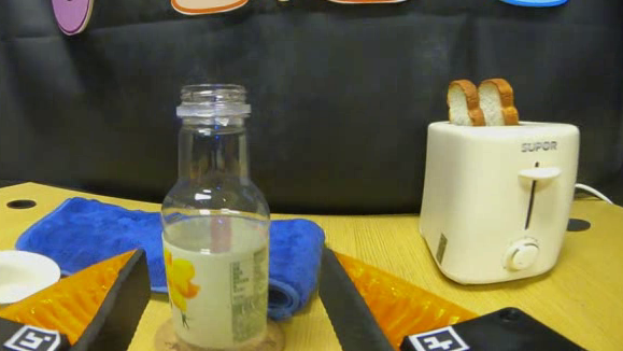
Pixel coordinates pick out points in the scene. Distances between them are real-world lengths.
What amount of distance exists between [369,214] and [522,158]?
13.38 inches

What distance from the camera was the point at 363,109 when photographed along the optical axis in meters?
0.483

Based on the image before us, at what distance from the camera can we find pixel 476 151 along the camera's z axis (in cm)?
27.7

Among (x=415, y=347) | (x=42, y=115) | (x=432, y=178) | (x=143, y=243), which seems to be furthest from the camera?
(x=42, y=115)

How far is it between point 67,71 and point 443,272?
705mm

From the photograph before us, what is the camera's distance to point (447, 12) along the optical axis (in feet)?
1.382

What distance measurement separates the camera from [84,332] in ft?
0.249

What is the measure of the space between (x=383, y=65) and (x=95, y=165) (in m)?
0.553

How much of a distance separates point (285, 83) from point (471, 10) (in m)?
0.317

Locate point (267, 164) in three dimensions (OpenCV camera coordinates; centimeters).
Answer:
(-6.8, -2.0, 52.8)

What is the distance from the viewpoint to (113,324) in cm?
9.2

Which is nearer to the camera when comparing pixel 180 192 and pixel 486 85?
pixel 180 192

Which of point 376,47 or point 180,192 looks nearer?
point 180,192

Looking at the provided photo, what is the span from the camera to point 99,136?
0.535 metres

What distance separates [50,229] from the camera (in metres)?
0.320

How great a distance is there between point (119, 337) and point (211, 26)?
493 mm

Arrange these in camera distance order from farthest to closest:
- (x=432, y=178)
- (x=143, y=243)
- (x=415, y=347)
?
(x=432, y=178) > (x=143, y=243) > (x=415, y=347)

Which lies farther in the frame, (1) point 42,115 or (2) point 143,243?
(1) point 42,115

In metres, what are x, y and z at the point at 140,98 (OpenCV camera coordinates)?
(-0.285, -0.140, 0.503)

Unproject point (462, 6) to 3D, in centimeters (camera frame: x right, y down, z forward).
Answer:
(24.0, -26.3, 41.6)

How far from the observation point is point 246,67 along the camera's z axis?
474mm

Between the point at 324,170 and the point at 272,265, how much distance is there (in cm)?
25.0

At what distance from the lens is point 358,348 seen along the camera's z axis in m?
0.102
